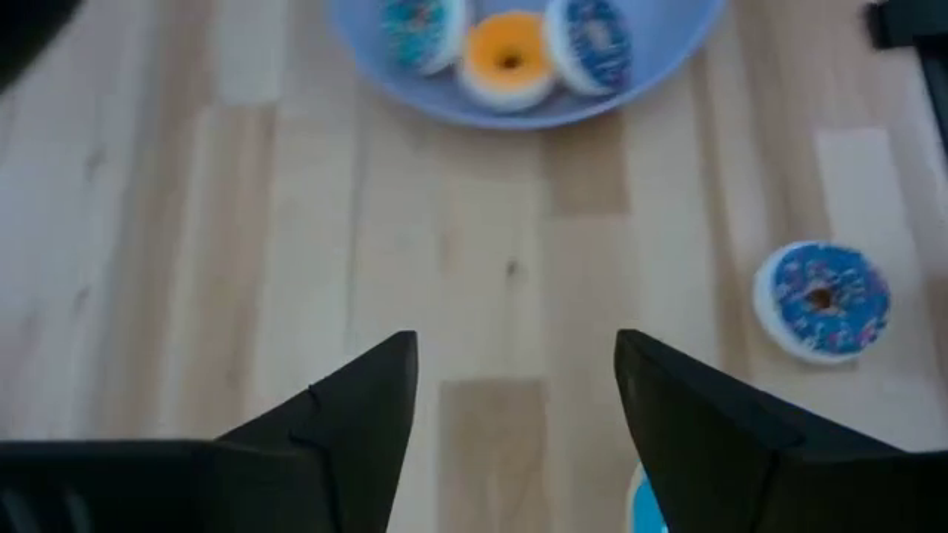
Operator: Is the small blue sprinkled donut located at column 822, row 301 leftward or rightward of the gripper?
Robot: right
Operator: How far ahead of the fingertips is the small blue sprinkled donut located at column 822, row 301, measured along the gripper's pointing direction? Use mm. Leave out the unit.
Robot: 75
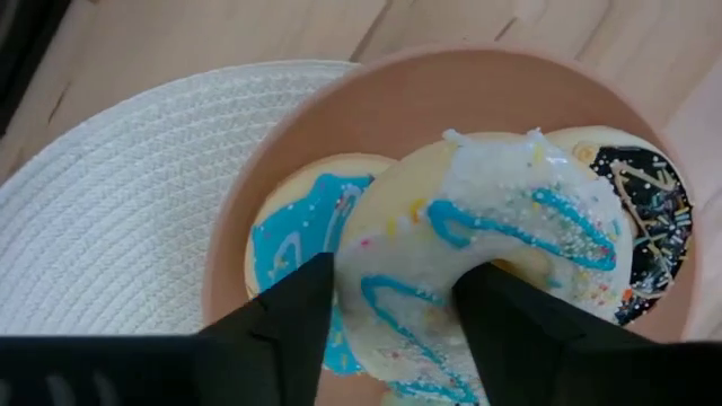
Operator: Is the pink plate located at column 452, row 96 leftward or rightward of the gripper?
Robot: right
Operator: How far ahead of the fingertips is the blue-iced donut located at column 296, row 230, measured along the gripper's pointing direction? Use mm. Leave out the unit.
Robot: 7
